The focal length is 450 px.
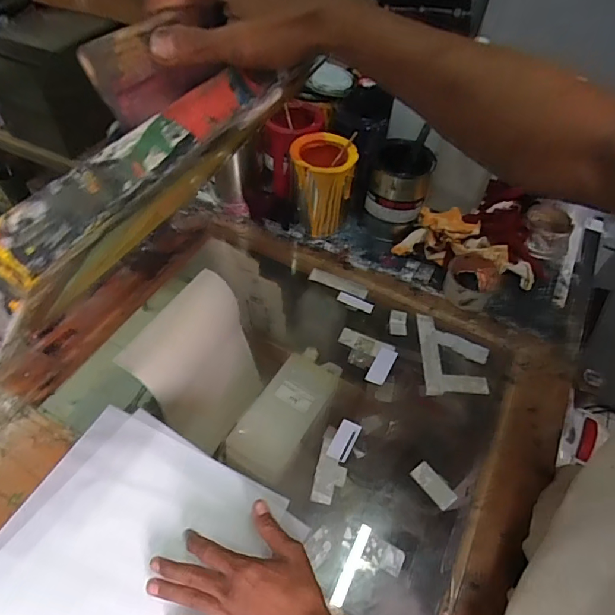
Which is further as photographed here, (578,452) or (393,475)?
(578,452)

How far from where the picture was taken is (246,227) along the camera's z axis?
2.619 feet

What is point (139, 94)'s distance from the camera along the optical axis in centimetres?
28.7

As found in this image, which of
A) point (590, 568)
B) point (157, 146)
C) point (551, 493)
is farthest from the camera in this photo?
point (551, 493)

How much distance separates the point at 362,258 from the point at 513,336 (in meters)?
0.27

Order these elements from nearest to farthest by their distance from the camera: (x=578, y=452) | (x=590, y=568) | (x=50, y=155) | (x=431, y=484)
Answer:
(x=590, y=568)
(x=431, y=484)
(x=578, y=452)
(x=50, y=155)

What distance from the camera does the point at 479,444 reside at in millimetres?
581

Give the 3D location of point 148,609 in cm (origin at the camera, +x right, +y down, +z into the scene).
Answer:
(-16.2, 30.7, 45.6)

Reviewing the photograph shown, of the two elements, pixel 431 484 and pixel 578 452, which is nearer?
pixel 431 484

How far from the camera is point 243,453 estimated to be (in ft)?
2.13

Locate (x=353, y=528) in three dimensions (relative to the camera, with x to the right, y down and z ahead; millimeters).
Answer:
(53, 256, 518)

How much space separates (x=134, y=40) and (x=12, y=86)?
45.53 inches

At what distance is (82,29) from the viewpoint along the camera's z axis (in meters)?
1.07

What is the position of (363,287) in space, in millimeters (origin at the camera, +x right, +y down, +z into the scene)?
(93, -33, 741)

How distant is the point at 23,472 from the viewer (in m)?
0.54

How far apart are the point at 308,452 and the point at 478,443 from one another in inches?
8.69

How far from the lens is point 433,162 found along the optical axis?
0.75m

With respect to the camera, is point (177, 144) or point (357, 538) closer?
point (177, 144)

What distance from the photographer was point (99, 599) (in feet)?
1.50

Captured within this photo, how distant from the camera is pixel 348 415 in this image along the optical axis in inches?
23.52

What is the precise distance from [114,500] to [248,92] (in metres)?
0.46

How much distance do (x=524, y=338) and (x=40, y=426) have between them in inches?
27.27

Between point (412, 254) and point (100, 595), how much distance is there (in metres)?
0.64
